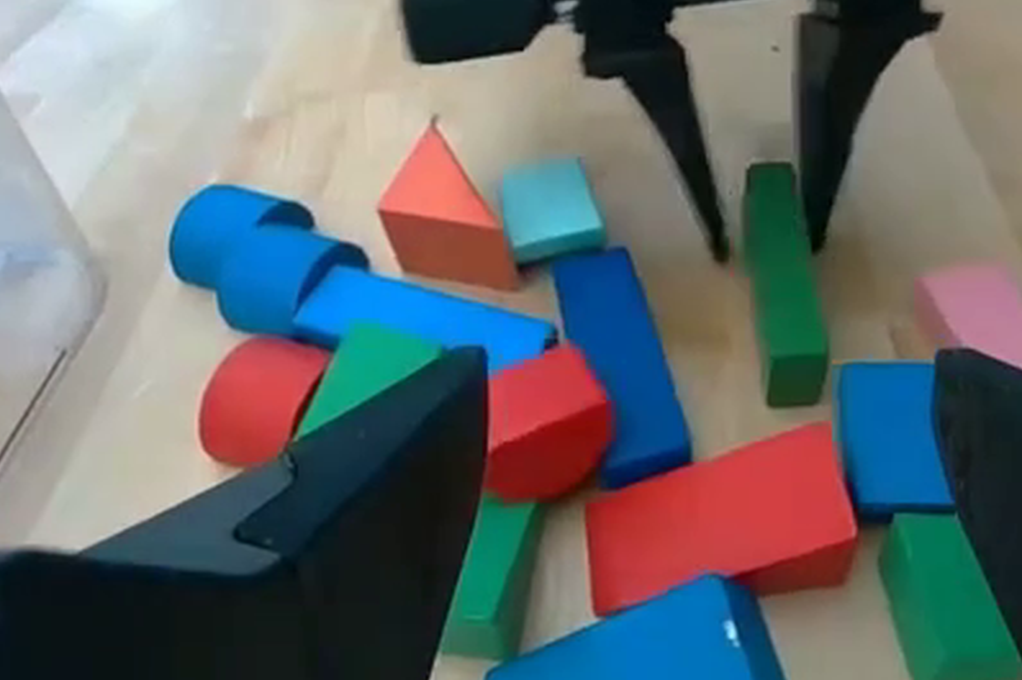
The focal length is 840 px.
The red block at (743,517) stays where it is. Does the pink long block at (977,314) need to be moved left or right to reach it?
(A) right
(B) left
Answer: B
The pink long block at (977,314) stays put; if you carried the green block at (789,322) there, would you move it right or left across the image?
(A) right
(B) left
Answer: A
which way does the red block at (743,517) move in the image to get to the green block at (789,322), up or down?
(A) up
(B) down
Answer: A
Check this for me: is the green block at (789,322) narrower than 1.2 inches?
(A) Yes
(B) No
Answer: A
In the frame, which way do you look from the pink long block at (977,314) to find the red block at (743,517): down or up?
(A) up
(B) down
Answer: B
